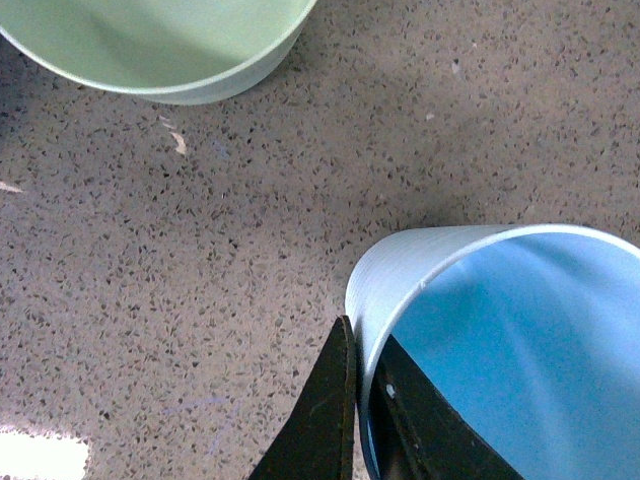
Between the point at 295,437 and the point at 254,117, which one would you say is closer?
the point at 295,437

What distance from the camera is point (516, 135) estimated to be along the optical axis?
0.18 meters

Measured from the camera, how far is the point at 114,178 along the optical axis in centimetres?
16.5

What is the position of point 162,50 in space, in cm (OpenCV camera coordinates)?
(-6.3, -7.5, 16.1)

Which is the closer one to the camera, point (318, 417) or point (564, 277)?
point (318, 417)

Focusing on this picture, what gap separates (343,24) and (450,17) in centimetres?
4.8

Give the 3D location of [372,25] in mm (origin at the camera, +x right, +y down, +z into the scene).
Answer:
(23, -92, 175)

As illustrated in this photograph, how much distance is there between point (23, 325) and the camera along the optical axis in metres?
0.16

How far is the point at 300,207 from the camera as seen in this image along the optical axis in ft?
0.55

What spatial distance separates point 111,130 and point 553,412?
0.19m

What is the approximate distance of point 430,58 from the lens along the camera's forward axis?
176 mm

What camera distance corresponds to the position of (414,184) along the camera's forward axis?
0.17 meters

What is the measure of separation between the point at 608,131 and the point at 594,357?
0.12 metres

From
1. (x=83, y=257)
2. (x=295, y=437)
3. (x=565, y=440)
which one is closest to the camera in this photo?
(x=295, y=437)

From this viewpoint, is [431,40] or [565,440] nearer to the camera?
[565,440]

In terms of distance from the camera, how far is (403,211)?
0.563 ft

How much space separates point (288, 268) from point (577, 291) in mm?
101

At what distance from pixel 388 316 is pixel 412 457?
24 mm

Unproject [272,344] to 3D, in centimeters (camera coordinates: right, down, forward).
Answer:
(-2.0, 4.3, 16.6)

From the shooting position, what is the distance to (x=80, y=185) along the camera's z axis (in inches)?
6.45

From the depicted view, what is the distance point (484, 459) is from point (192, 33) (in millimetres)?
173

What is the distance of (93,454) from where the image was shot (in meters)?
0.16

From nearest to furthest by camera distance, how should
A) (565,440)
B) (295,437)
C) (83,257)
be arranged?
1. (295,437)
2. (565,440)
3. (83,257)
